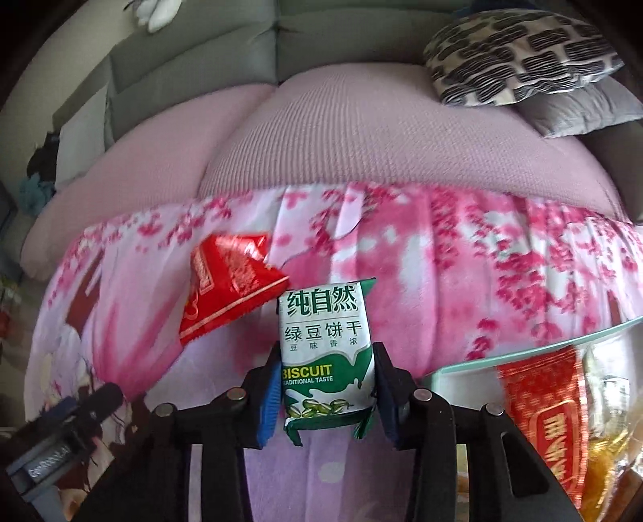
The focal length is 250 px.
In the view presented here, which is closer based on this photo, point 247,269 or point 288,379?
point 288,379

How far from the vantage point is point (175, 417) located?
0.06 m

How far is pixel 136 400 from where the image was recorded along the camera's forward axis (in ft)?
0.45

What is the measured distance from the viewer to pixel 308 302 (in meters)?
0.11

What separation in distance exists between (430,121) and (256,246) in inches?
10.25

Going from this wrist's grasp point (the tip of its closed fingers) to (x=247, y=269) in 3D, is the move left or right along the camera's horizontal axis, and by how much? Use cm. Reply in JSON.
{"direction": "left", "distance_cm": 4.3}

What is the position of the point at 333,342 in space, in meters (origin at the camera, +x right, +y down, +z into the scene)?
(0.003, 0.025, 0.101)

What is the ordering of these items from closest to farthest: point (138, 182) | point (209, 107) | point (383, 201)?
point (383, 201), point (138, 182), point (209, 107)

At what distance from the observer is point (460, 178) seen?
0.677ft

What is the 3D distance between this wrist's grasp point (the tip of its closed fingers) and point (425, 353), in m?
0.06

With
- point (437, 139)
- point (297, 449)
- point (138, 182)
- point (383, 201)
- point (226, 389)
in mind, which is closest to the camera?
point (297, 449)

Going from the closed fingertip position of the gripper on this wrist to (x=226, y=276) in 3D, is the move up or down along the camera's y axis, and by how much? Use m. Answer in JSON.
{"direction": "up", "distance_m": 0.040}

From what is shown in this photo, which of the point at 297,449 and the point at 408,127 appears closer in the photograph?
the point at 297,449

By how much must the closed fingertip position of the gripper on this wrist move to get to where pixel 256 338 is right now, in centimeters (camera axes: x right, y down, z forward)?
(-4.6, -0.1, 2.4)

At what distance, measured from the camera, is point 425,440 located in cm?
5.4

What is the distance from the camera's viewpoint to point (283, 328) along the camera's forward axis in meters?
0.11

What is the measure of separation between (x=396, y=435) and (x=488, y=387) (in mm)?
80

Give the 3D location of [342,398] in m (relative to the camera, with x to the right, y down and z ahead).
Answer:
(0.006, 0.046, 0.092)

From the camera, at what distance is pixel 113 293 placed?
183 mm

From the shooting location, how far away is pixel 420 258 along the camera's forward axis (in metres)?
0.16

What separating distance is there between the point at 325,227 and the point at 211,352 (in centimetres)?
12.5

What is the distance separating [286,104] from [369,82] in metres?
0.15

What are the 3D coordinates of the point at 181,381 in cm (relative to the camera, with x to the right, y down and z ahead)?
(-10.2, 6.9, 14.3)

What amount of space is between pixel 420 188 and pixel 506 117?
242 millimetres

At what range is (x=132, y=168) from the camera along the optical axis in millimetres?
349

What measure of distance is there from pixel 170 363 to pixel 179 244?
112mm

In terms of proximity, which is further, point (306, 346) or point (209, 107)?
point (209, 107)
